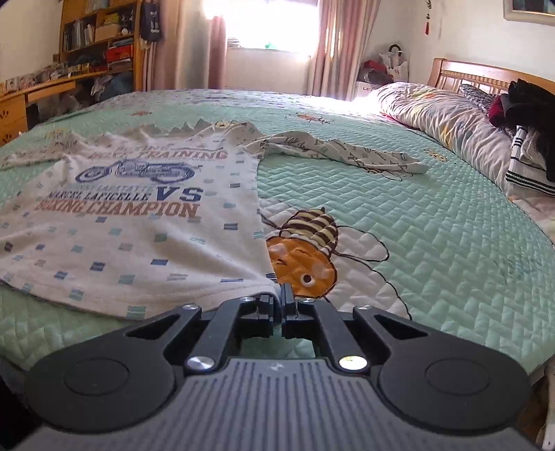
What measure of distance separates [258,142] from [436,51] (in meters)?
2.175

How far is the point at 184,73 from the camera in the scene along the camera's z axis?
2038 millimetres

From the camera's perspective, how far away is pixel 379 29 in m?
2.006

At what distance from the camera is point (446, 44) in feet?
4.418

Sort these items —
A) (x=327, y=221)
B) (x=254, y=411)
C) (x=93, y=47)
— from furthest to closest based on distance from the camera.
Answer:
(x=93, y=47) → (x=327, y=221) → (x=254, y=411)

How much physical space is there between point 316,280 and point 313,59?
8.654ft

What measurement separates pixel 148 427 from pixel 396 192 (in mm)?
374

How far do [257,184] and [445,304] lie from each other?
0.774 feet

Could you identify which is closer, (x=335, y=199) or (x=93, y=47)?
(x=335, y=199)

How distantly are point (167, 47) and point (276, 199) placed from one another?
2516 mm

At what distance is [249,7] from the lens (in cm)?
207.4

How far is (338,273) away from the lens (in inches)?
7.73

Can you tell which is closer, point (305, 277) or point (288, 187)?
point (305, 277)

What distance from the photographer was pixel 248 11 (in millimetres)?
2102

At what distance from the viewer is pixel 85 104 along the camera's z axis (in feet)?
5.516

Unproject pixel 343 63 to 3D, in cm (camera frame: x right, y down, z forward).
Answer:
(64.6, -164.1, 216.1)

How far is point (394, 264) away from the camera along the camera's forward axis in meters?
0.208

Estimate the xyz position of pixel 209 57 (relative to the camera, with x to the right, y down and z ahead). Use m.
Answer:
(-0.674, -1.635, 2.033)

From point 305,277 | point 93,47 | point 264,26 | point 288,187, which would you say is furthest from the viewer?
point 264,26

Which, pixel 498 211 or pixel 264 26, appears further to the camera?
pixel 264 26

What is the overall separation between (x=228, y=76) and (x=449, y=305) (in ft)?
8.845

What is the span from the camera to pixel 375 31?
2027mm

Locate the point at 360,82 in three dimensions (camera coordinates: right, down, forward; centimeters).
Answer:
(77.9, -139.9, 212.9)
